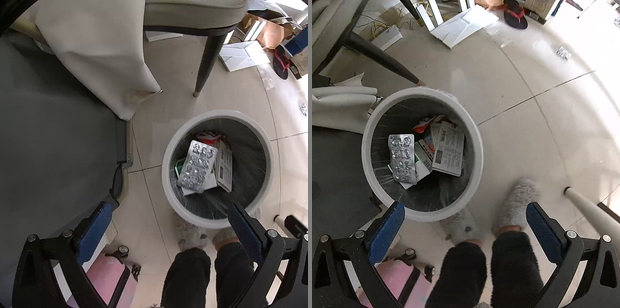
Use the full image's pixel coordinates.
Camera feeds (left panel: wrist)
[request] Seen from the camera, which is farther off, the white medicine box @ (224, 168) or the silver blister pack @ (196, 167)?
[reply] The white medicine box.
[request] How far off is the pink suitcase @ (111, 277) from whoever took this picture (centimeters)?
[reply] 39.3 centimeters.
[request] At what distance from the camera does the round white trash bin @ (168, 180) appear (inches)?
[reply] 10.7 inches.
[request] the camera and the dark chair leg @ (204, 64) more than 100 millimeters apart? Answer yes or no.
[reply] Yes.
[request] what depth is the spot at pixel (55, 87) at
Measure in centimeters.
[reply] 18.4 centimeters.
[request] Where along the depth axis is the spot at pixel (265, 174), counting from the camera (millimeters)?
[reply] 243 millimeters.
